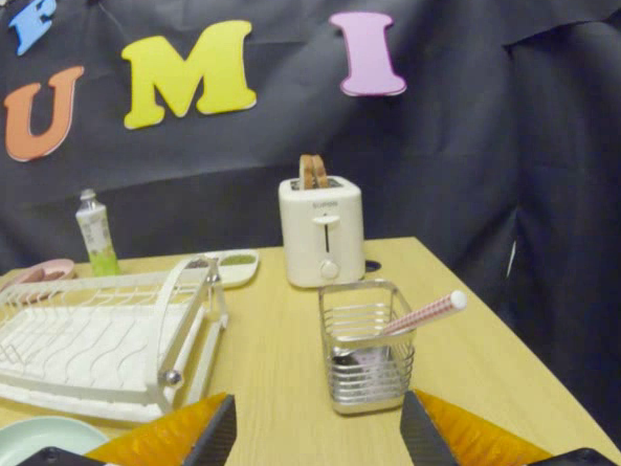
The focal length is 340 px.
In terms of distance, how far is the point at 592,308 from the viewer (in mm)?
511

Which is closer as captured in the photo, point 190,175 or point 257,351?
point 257,351

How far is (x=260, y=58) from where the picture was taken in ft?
2.405

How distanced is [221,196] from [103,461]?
2.550ft

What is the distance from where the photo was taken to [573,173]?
0.579 meters

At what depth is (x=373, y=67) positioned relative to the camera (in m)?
0.746

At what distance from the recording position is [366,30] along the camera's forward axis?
2.355ft

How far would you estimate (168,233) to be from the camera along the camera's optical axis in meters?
0.812

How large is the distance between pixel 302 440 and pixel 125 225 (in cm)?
78.3

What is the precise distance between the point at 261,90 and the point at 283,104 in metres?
0.070

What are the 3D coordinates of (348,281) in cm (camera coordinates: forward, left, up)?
(50.6, -5.7, -8.3)

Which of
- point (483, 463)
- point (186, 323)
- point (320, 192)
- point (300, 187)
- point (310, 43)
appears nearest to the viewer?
point (483, 463)

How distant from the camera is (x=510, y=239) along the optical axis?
0.854 metres

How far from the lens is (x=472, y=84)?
75.1cm

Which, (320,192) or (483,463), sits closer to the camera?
(483,463)

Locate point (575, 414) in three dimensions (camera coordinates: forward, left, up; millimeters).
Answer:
(183, -237, -176)

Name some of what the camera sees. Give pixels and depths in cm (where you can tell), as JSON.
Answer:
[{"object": "plate", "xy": [28, 444]}, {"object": "spoon", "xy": [426, 313]}, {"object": "wire basket", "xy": [366, 345]}, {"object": "dish rack", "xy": [81, 345], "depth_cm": 35.1}]

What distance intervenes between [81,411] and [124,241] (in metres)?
0.666
